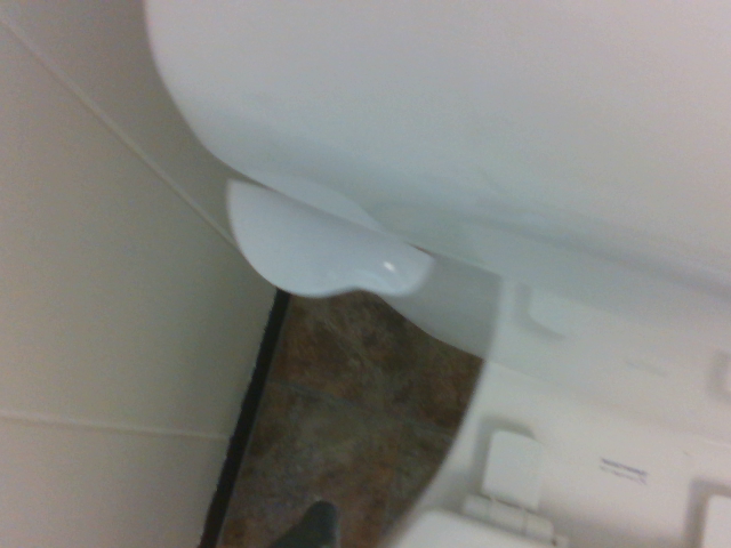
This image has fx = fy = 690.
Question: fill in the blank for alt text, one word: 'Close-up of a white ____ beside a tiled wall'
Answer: toilet

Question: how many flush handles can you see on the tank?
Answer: There is one flush handle.

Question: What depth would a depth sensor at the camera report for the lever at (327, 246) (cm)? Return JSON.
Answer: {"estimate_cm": 23.1}

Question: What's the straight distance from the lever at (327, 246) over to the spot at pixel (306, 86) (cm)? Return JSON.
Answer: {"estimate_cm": 6.9}

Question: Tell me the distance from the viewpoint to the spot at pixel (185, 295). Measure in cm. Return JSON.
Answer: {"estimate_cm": 57.5}

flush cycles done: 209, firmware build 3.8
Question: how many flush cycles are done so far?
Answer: 209 cycles

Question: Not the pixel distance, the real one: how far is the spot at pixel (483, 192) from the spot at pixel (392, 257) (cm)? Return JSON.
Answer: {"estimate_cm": 6.2}

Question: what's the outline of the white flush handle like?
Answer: curved, rounded paddle

